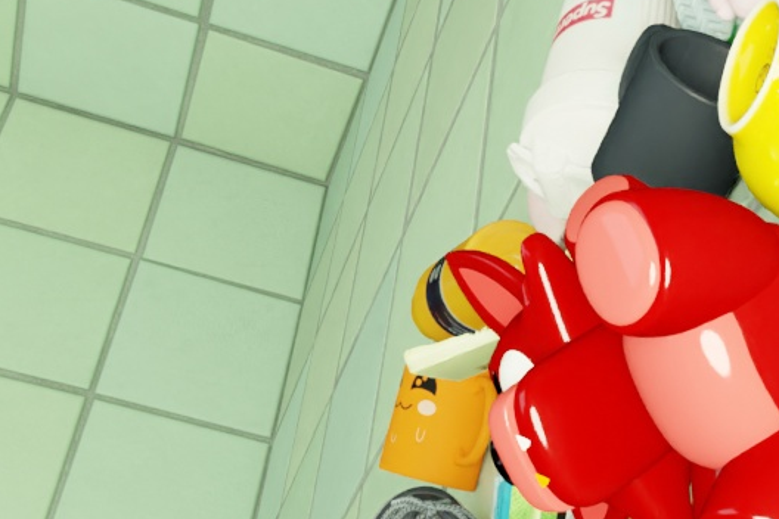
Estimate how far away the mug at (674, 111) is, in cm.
69.4
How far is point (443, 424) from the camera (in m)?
1.002
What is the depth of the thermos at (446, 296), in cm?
107.8
